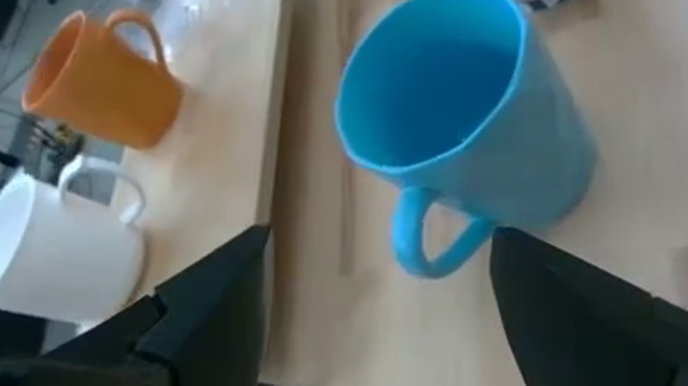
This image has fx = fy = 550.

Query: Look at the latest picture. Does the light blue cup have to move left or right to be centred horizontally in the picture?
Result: left
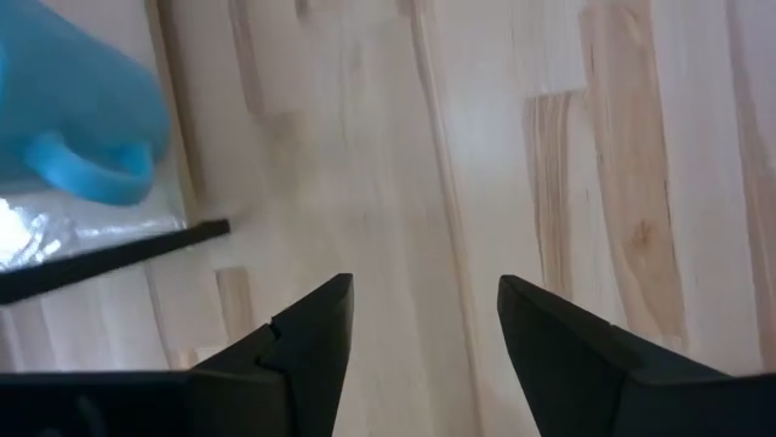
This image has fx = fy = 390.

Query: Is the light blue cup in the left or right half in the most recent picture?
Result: left
